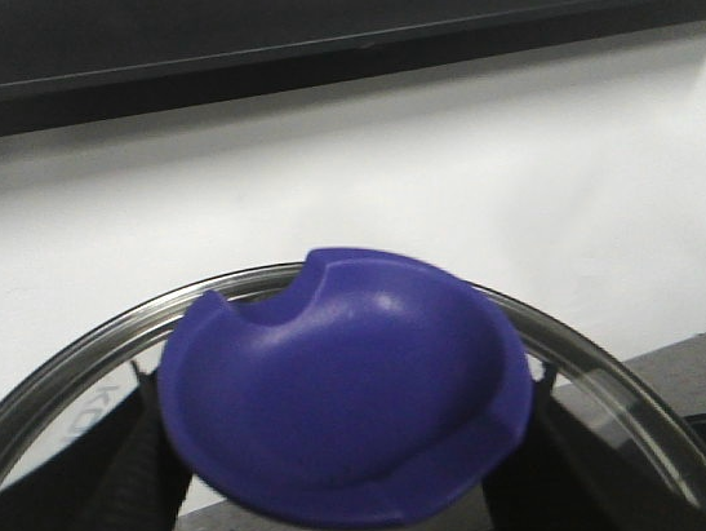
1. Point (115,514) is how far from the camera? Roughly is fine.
9 centimeters
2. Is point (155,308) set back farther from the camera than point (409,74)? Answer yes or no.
no
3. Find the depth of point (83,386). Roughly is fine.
16 centimeters
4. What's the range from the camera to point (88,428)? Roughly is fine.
9 centimeters
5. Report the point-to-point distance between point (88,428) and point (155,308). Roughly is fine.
9 centimeters
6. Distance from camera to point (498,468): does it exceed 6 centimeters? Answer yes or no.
yes
